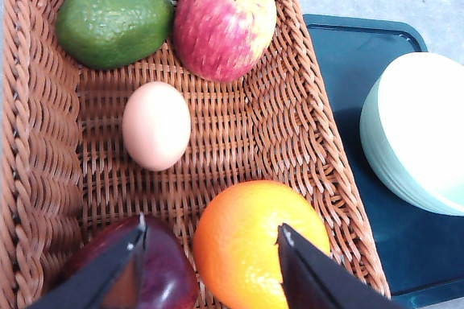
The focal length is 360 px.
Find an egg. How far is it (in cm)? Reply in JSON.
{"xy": [156, 126], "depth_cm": 22.0}
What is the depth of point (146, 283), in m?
0.168
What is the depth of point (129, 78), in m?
0.273
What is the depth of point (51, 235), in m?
0.189
